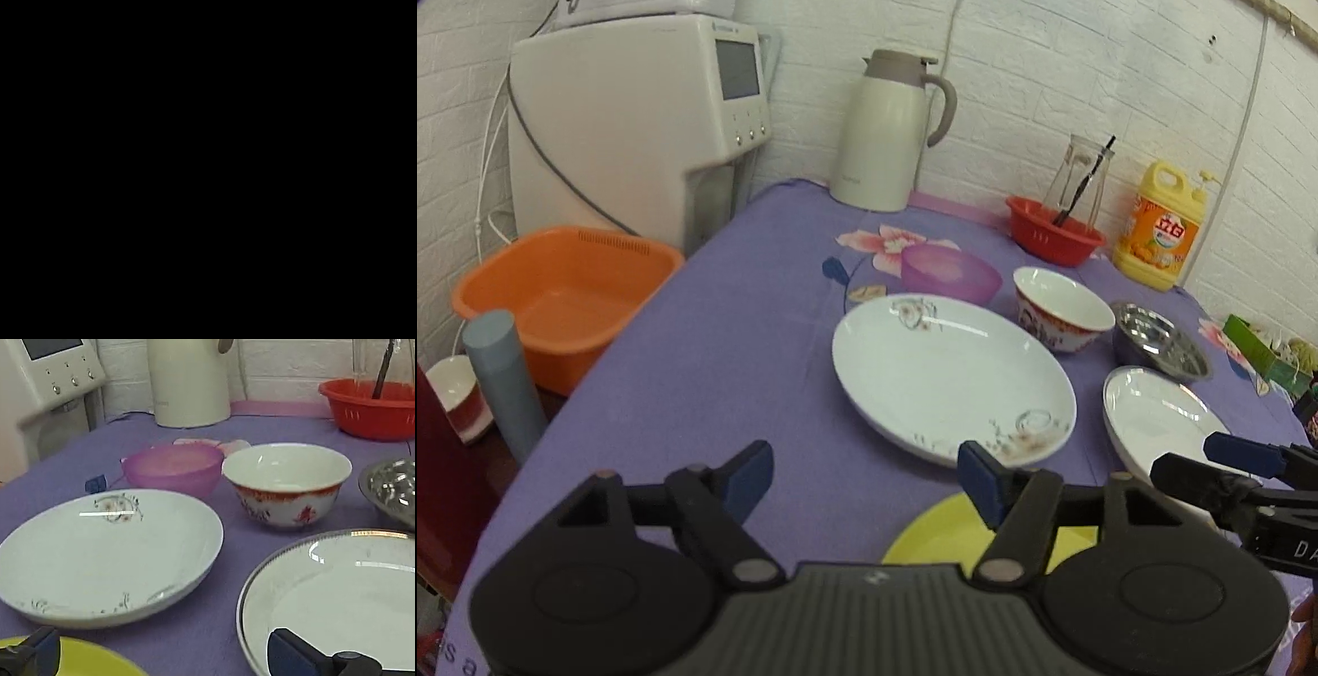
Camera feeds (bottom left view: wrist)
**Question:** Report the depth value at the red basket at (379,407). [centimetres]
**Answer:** 52.1 cm

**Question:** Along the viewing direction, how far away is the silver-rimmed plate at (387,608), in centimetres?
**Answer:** 25.2 cm

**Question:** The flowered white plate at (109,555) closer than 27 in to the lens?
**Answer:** yes

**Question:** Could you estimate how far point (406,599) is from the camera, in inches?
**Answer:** 10.1 in

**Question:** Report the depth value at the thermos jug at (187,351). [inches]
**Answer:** 24.8 in

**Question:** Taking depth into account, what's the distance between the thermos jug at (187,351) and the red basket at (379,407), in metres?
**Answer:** 0.293 m

